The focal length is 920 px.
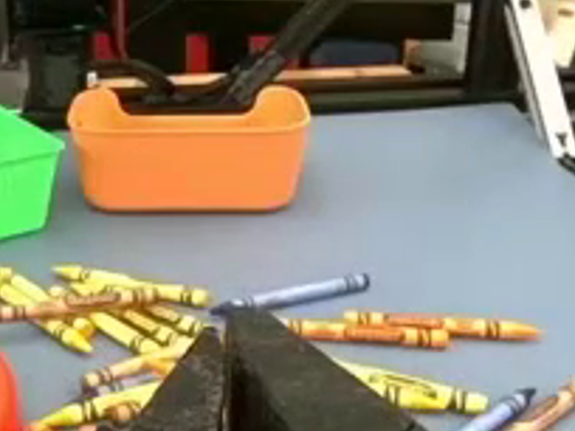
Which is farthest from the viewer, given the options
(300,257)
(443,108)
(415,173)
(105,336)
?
(443,108)

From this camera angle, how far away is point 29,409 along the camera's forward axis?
0.382 meters

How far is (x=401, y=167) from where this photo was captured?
27.09 inches

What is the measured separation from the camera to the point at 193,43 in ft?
3.728

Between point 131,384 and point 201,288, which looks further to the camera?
point 201,288

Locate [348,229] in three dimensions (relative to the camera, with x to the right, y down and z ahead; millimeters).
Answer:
(34, 8, 579)

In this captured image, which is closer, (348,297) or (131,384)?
(131,384)

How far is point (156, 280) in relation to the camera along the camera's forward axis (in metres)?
0.508

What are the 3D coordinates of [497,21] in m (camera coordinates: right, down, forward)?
(0.175, -0.167, 0.825)

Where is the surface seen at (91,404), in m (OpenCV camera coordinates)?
(-0.084, 0.081, 0.386)

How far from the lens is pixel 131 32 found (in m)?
1.099

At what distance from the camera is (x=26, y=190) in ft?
1.774

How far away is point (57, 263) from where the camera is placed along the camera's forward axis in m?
0.522

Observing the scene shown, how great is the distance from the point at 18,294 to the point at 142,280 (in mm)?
71

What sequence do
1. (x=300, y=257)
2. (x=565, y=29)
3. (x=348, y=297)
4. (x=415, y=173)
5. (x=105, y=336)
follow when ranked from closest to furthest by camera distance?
(x=105, y=336) < (x=348, y=297) < (x=300, y=257) < (x=415, y=173) < (x=565, y=29)

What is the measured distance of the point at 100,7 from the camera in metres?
0.697

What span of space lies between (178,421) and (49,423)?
31.5 cm

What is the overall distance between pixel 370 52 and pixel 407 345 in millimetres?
656

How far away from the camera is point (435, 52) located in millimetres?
1057

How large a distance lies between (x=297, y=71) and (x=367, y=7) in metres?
0.214

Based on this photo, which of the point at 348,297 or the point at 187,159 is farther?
the point at 187,159

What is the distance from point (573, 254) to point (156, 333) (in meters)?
0.255

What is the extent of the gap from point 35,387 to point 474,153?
42.6cm
